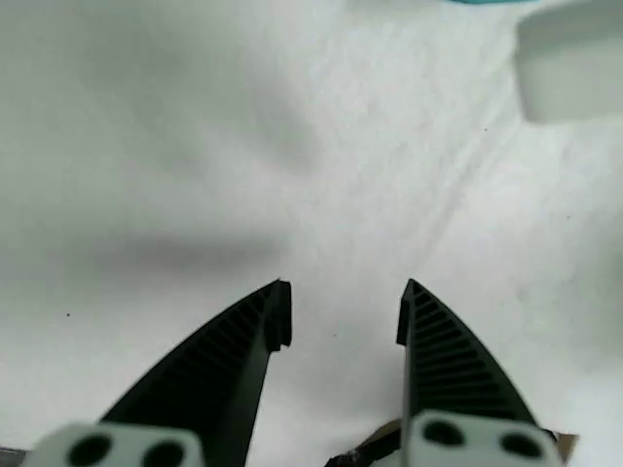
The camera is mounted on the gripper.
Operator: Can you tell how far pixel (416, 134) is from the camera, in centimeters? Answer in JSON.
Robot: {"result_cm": 14.2}
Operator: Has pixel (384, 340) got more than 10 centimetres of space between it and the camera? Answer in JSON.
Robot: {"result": true}
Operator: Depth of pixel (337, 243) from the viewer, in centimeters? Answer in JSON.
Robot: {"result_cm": 16.1}
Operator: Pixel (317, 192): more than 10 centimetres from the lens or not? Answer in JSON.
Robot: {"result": true}
